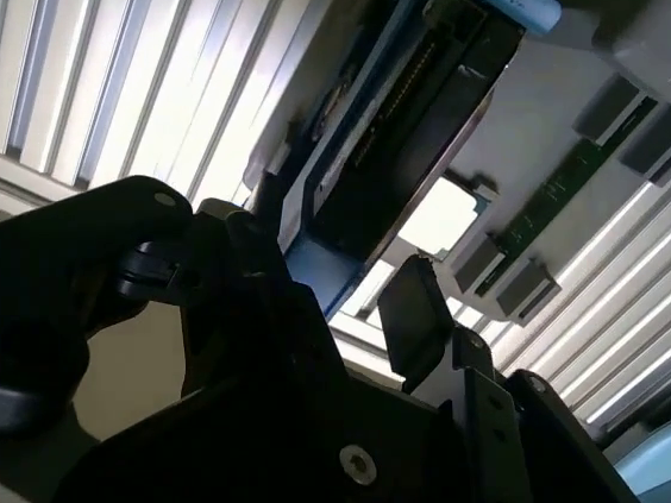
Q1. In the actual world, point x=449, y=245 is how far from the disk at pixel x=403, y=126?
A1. 17.8 centimetres

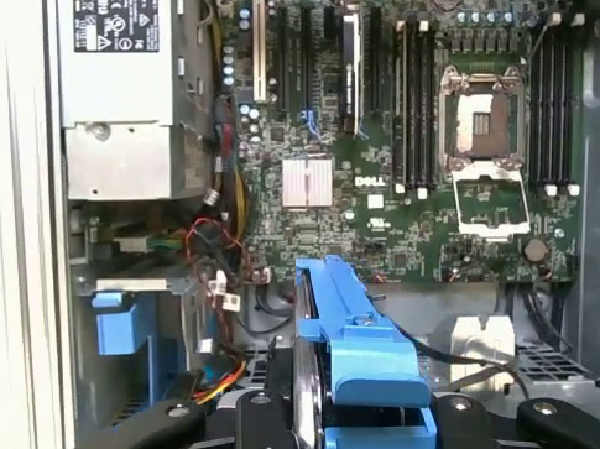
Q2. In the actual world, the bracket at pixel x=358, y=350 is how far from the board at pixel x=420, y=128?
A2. 36.4 centimetres

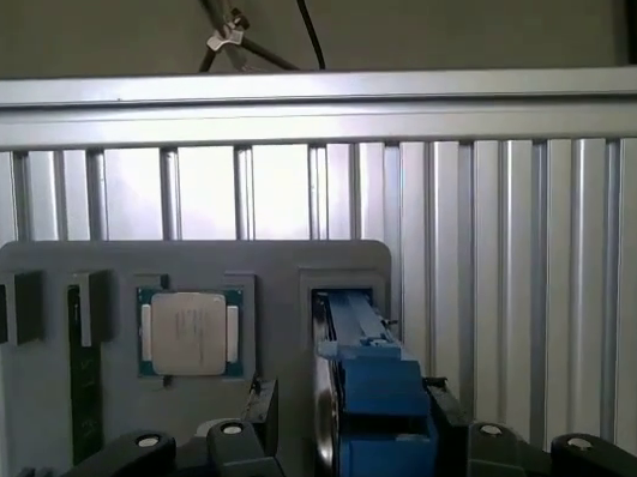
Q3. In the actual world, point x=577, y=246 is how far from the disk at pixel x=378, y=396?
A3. 20.1 centimetres

